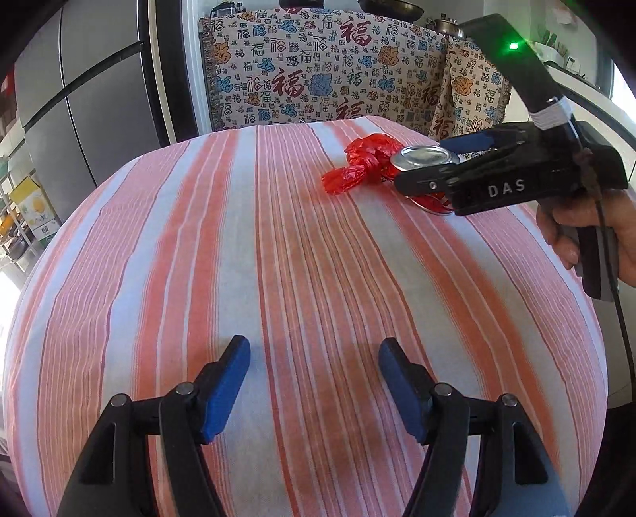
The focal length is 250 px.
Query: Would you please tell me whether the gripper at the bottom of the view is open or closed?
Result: The gripper is open, with its two blue-tipped fingers apart.
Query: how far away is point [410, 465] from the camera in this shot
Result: 2.9 inches.
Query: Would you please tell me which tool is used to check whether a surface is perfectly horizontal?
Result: A spirit level
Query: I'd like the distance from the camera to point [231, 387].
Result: 3.3 inches.
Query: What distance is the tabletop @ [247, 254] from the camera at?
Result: 6.0 inches.
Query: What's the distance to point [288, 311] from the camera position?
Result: 4.9 inches.
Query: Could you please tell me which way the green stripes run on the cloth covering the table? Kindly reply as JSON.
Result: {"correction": "The stripes on the cloth are not green; they are pink, red and white.", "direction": "They run from the near side of the table towards the far side."}
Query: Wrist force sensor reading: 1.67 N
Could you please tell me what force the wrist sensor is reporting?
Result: The wrist force sensor is reporting 1.67 N.
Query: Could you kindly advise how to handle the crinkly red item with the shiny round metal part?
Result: Grasp it gently but securely, since the red part looks soft and the metal part looks smooth and could slip.
